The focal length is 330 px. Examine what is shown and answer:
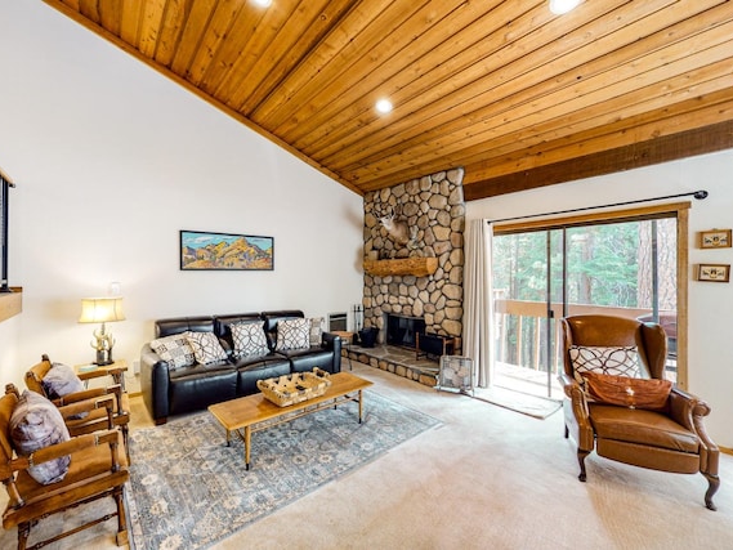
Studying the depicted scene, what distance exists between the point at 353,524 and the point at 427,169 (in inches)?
171

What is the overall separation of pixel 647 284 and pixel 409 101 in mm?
3104

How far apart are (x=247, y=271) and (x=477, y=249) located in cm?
328

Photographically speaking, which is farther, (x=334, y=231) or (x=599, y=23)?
(x=334, y=231)

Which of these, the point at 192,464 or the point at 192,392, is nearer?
the point at 192,464

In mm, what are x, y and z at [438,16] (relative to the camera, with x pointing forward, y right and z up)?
(2604, 564, 2048)

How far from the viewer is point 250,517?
200 centimetres

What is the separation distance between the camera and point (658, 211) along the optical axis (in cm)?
313

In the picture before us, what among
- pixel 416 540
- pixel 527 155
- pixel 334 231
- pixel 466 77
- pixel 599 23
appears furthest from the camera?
pixel 334 231

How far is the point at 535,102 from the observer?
316 cm

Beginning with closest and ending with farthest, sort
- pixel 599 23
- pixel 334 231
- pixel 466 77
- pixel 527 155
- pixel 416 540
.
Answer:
pixel 416 540 → pixel 599 23 → pixel 466 77 → pixel 527 155 → pixel 334 231

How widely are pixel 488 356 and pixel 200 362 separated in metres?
3.53

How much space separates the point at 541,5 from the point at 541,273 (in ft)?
9.07

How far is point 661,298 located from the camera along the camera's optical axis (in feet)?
10.7

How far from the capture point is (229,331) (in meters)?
4.27

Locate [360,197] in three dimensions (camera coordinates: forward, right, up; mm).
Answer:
(6198, -137, 1463)

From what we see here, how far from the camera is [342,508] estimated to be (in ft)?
6.88

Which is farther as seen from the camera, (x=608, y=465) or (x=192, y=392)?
(x=192, y=392)

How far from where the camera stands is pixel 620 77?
2716 mm

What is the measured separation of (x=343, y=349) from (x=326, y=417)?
7.96 feet

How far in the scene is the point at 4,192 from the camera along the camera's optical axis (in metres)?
3.12

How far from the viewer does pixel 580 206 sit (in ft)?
11.8

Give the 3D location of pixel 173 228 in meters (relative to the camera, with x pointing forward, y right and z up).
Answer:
(4.20, -2.52, 0.60)
